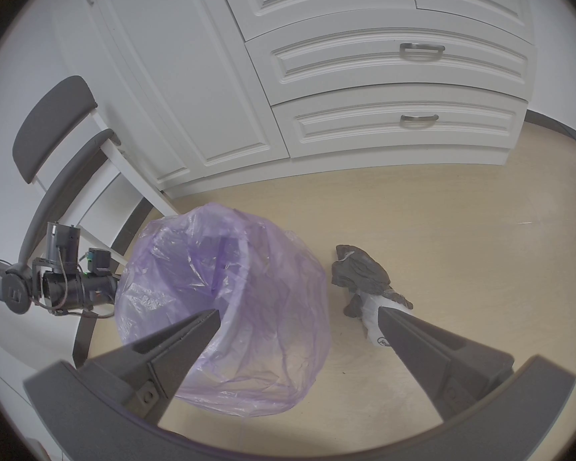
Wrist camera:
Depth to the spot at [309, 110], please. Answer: 0.406 metres
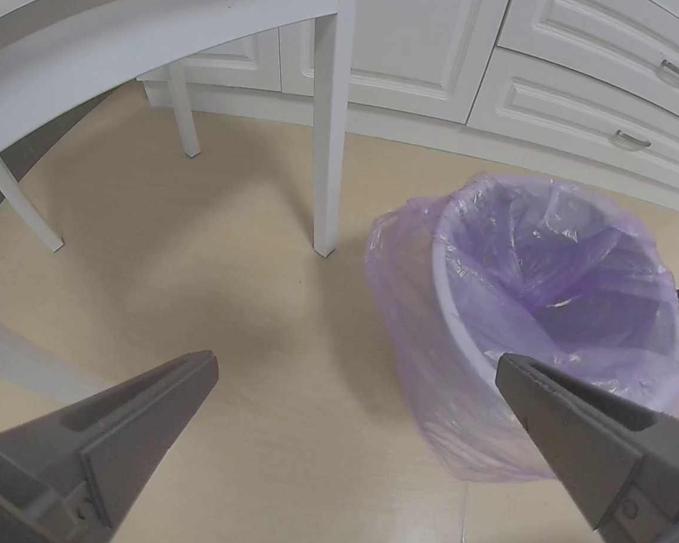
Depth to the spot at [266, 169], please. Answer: 0.574 metres
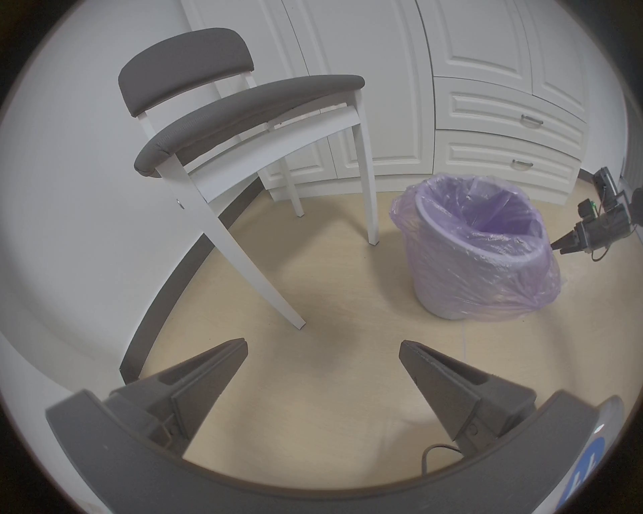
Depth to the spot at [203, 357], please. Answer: 0.064 metres
